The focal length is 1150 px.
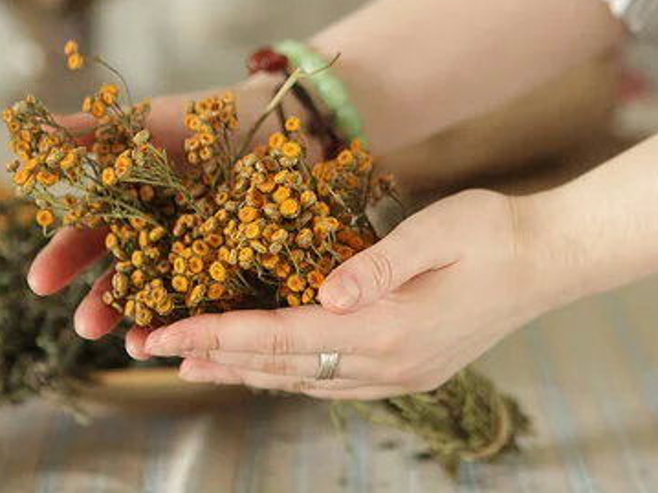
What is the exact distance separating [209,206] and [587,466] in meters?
0.37

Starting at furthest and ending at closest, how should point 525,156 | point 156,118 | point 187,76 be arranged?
point 187,76 > point 525,156 > point 156,118

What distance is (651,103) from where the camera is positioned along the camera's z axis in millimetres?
1757

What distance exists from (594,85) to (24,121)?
33.6 inches

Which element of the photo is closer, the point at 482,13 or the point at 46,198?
the point at 46,198

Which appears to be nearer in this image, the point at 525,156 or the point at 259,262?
the point at 259,262

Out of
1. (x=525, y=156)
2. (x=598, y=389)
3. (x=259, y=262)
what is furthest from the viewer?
(x=525, y=156)

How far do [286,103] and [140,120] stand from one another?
0.50 feet

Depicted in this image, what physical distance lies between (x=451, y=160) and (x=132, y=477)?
54 centimetres

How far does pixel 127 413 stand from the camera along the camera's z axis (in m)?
0.95

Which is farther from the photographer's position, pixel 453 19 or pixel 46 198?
pixel 453 19

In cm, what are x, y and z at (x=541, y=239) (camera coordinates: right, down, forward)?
(13, 0, 72)

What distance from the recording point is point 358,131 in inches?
33.5

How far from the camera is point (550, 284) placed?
725mm

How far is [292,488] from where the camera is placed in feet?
2.81

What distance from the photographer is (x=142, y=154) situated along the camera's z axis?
663 mm

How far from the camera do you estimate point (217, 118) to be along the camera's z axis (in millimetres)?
700

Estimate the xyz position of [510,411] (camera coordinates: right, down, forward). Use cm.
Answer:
(14, 13, 88)

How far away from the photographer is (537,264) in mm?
718

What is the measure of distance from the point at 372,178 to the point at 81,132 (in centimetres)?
19

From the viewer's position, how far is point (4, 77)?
2086 millimetres

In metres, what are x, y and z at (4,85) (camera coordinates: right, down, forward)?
(-0.55, -0.27, 1.94)

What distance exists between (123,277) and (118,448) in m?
0.26
